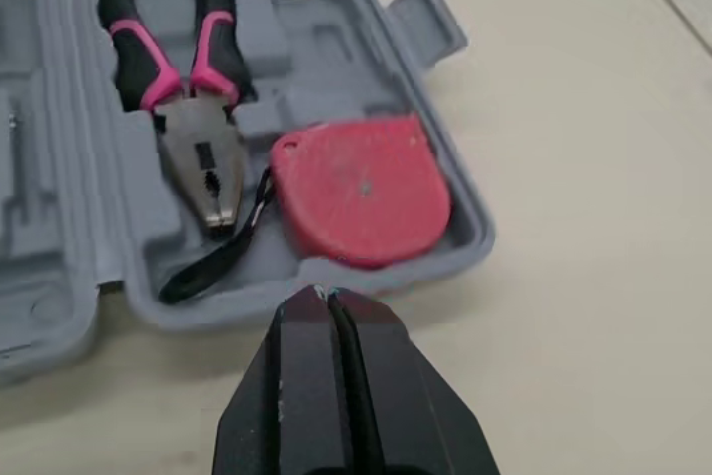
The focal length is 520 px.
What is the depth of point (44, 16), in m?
0.198
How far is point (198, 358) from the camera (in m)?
0.168
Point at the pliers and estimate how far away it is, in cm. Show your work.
Location: (201, 143)
Edge pixels: (121, 99), (246, 68)
Apparent size = sqrt((246 - 121)**2 + (99 - 68)**2) = 129 px
Physical size ~ 4.9 cm
Depth = focal length * physical size / apparent size = 520 * 4.9 / 129 = 19.8 cm
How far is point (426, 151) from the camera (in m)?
0.187
